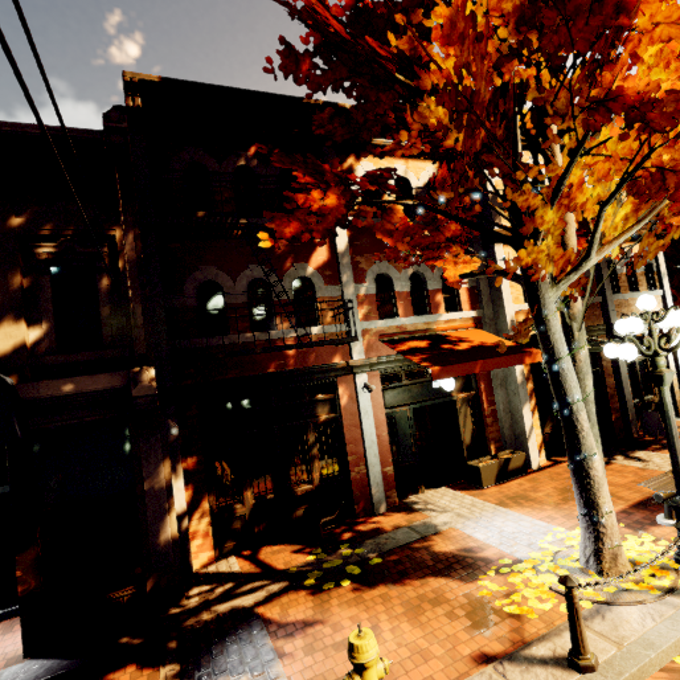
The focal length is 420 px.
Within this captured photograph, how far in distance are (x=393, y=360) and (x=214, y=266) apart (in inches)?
177

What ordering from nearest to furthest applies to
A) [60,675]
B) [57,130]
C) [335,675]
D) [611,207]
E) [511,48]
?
[511,48] < [335,675] < [611,207] < [60,675] < [57,130]

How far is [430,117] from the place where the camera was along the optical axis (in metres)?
5.12

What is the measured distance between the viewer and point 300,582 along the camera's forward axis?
22.7 ft

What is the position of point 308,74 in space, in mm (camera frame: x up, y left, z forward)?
(3836, 437, 6048)

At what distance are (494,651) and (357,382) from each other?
220 inches

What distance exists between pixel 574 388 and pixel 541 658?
3131 mm

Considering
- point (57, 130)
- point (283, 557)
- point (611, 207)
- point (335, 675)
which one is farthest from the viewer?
point (283, 557)

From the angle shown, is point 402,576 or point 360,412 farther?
point 360,412

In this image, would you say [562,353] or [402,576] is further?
[402,576]

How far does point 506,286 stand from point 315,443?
632cm

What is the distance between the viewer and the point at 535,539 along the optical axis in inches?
275

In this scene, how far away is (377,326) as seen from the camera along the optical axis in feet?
32.6

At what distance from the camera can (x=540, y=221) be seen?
193 inches

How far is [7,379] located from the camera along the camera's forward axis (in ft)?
20.5

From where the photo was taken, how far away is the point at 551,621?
16.4ft

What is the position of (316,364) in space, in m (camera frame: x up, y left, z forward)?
(-0.53, 0.48, 9.37)

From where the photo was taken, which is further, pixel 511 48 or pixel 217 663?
pixel 217 663

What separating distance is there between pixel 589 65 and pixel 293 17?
12.4 feet

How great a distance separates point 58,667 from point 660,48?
10.4 meters

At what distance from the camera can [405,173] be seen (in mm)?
10772

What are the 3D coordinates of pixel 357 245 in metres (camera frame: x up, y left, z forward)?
(2.27, -0.45, 10.06)

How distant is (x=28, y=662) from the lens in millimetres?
6095
